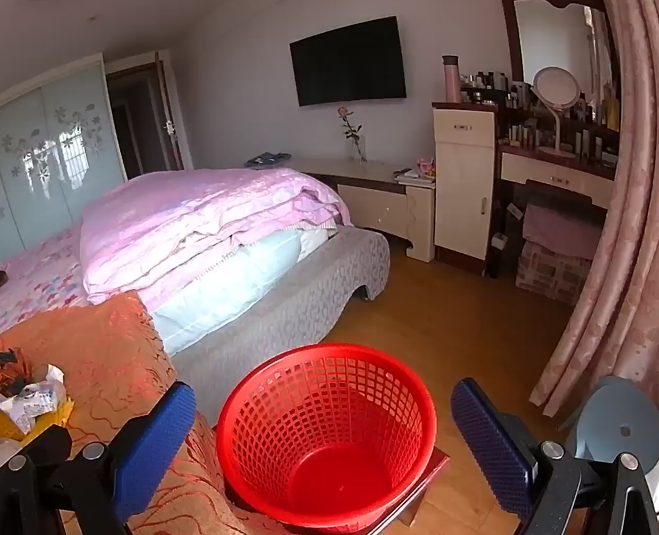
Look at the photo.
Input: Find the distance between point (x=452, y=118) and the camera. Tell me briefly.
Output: That's 1159 mm.
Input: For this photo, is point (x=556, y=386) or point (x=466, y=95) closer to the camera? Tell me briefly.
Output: Point (x=556, y=386), it seems.
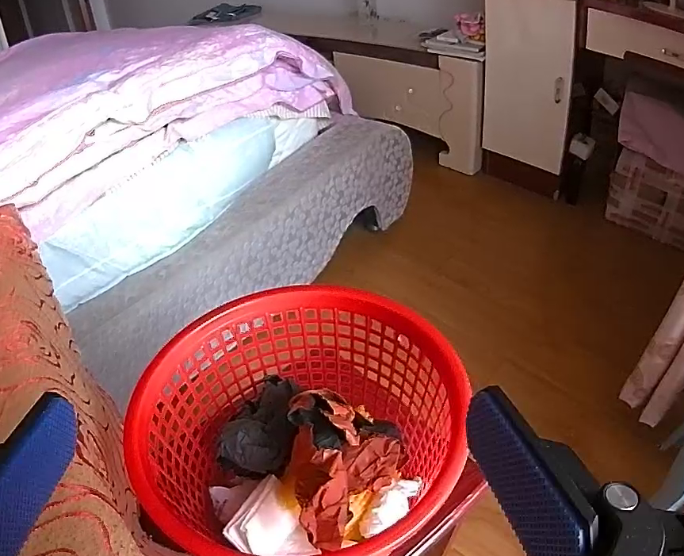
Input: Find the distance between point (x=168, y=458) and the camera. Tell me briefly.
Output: That's 294 mm.
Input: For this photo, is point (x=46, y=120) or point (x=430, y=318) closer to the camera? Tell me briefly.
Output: Point (x=46, y=120), it seems.
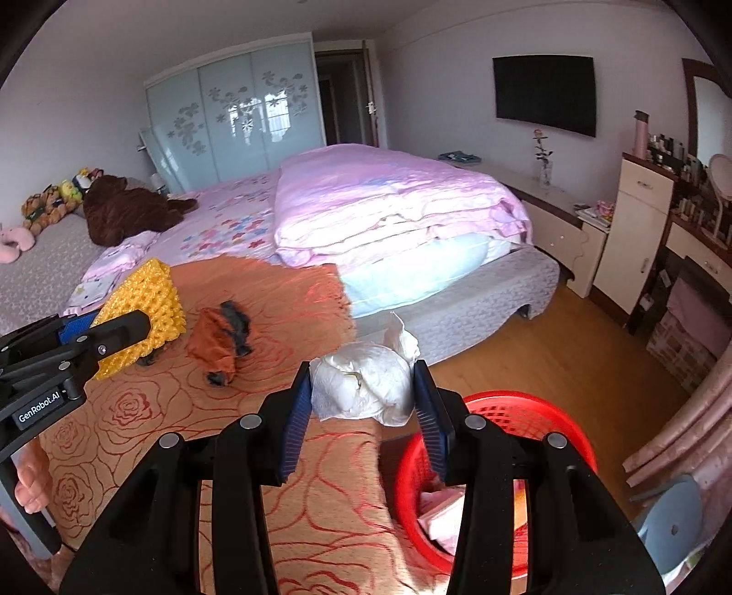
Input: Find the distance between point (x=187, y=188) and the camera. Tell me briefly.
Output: That's 2973 mm.
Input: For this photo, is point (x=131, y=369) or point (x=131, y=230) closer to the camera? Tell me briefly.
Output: Point (x=131, y=369), it seems.
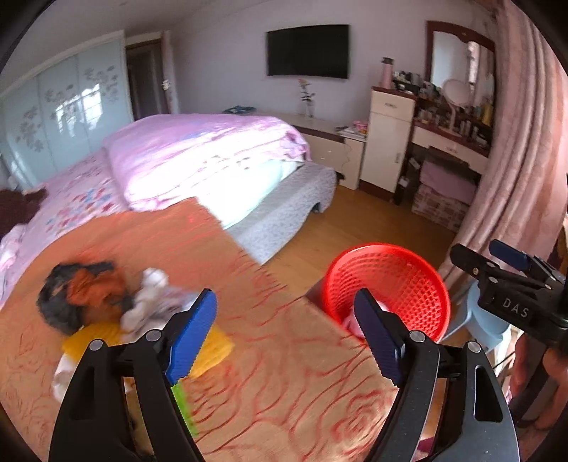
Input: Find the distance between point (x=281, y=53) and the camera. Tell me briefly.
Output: That's 1572 mm.
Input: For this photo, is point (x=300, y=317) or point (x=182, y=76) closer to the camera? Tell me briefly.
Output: Point (x=300, y=317), it seems.
